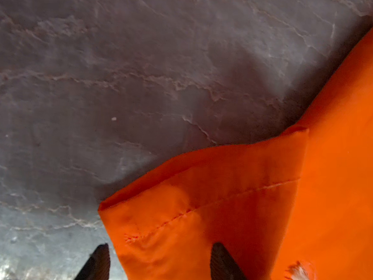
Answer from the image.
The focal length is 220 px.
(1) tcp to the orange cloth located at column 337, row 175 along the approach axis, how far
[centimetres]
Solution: roughly 5.0 centimetres
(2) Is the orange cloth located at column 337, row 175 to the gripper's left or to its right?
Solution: right
